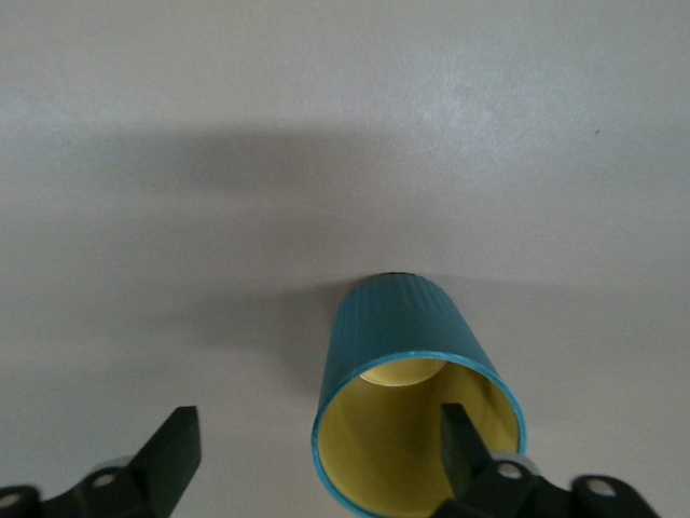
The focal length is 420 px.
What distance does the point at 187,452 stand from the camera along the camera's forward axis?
5.42 inches

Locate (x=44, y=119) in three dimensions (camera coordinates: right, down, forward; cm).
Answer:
(-16.3, -7.6, 22.2)

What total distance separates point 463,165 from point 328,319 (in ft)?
0.380

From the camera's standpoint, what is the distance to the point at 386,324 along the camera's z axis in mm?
179

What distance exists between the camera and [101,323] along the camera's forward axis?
256 millimetres

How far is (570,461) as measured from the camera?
0.272 meters

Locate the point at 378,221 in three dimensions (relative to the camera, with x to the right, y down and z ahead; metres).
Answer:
(0.017, -0.021, 0.231)

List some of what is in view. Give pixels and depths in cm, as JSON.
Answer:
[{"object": "ribbed wall", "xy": [397, 318], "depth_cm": 18.2}]

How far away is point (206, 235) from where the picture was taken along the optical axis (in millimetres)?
237

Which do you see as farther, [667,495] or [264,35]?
[667,495]

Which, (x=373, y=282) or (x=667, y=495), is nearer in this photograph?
(x=373, y=282)

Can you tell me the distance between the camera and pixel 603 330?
0.245 metres

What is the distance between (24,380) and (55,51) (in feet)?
0.671

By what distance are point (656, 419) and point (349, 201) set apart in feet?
0.775

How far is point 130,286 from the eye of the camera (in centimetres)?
24.8

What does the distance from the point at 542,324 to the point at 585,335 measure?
0.027 meters

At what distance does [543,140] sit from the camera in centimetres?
21.5
